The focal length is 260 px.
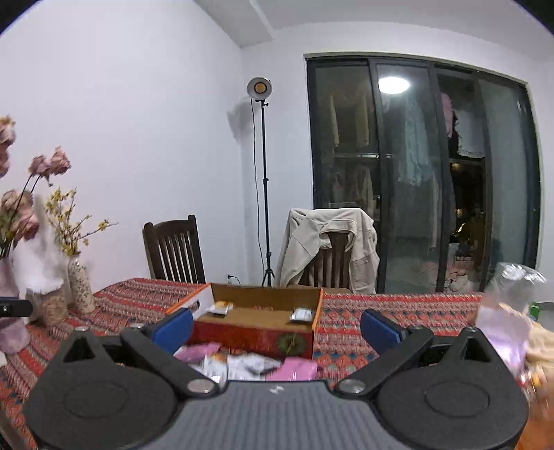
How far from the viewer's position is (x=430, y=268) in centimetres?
209.8

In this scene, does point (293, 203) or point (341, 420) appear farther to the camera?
point (293, 203)

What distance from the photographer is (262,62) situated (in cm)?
185.4

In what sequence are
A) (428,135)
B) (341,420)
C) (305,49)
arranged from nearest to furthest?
(341,420) → (305,49) → (428,135)

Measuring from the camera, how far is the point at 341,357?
45.6 centimetres

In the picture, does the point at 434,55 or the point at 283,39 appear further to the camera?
the point at 283,39

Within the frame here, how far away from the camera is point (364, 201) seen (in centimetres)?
211.1

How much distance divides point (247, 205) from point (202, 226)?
681 mm

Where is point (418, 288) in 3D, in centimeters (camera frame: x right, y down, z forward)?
(130.4, 35.9, 212.1)

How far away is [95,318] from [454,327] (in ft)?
3.17

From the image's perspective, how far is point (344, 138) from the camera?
2046mm

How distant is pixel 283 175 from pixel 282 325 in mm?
1623

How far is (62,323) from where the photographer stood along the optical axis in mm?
530

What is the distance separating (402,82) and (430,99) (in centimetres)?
29.2

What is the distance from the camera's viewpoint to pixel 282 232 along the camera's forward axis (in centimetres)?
208.9

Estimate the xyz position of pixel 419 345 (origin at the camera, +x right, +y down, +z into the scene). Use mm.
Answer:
(47, 32, 72)

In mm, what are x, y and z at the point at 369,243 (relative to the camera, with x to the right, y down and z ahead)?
(484, -32, 1308)

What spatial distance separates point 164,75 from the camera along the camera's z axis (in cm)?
106.1

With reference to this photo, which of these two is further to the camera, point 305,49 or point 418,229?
point 418,229

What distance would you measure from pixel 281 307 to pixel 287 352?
22.1 centimetres

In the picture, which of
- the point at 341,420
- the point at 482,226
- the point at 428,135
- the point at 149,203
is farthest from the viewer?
the point at 482,226

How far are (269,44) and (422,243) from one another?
2.37m

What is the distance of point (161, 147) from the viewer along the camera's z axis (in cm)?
113.3
